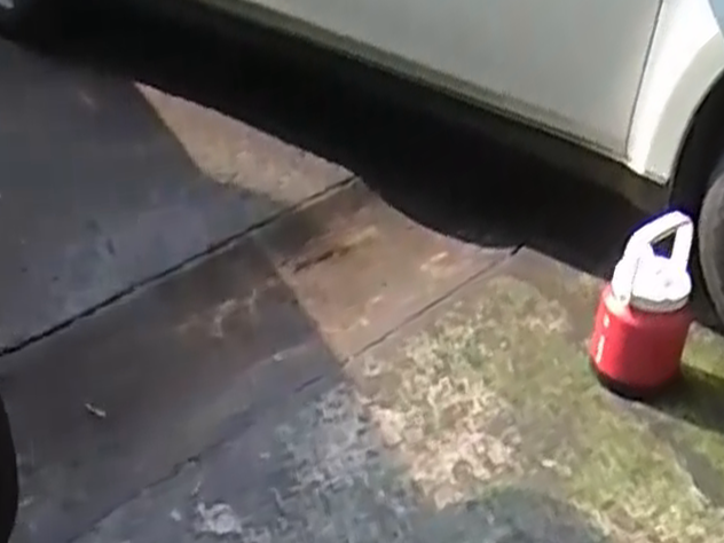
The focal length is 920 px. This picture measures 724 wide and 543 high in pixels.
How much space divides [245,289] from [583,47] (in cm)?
86.0

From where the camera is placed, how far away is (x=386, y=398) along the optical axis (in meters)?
1.698

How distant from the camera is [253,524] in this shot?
4.675 ft

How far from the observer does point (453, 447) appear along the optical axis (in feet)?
5.187

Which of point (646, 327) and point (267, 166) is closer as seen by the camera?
point (646, 327)

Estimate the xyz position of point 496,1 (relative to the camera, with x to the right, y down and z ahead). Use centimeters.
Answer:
(20.4, -41.0, 140.6)

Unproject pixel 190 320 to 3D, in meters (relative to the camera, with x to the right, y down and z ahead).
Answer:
(-0.369, 0.105, 1.977)

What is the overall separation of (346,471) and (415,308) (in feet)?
1.742

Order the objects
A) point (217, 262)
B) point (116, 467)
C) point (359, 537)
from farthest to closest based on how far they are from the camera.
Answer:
point (217, 262), point (116, 467), point (359, 537)

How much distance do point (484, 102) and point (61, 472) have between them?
3.270 feet

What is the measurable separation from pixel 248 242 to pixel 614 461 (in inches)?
41.51

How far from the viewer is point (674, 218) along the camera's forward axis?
1.609m

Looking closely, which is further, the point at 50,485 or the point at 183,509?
the point at 50,485

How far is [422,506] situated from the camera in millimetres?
1465

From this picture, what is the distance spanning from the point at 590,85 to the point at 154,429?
1.031 meters

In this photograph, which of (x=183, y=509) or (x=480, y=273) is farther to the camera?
(x=480, y=273)

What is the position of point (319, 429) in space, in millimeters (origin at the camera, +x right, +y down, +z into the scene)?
(-75, 274, 1605)

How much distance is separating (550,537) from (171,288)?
951 millimetres

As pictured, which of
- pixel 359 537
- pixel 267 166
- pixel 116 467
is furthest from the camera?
pixel 267 166

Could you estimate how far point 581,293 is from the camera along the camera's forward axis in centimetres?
200.3

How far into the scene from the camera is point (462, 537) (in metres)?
1.399

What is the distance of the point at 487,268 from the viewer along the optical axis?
7.075 feet

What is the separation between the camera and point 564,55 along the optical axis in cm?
162.6
